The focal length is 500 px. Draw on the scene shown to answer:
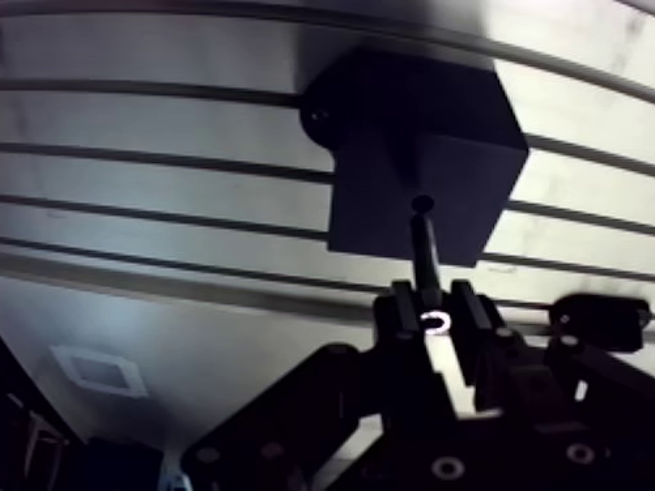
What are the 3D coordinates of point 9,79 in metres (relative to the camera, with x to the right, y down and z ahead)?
(-0.191, -0.100, 0.245)

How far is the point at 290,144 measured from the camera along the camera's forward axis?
279 millimetres

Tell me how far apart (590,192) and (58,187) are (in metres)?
0.35

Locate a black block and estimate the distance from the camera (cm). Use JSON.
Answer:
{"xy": [419, 142], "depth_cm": 19.1}

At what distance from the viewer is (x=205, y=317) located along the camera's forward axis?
1.280 feet

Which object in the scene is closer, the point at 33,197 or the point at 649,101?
the point at 649,101

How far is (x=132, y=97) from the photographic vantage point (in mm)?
257

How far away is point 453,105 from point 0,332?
0.49 m

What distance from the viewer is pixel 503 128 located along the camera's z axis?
0.644 ft

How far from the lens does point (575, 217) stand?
308 millimetres

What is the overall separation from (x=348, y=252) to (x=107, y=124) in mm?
163

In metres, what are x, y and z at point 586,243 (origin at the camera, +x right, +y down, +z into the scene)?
(0.183, -0.002, 0.322)

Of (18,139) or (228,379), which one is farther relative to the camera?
(228,379)

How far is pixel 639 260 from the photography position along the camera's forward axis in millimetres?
331

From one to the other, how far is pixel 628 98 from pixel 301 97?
0.18 metres

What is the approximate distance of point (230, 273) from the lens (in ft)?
1.22

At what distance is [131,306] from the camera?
38.3 cm

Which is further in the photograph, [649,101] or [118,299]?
[118,299]
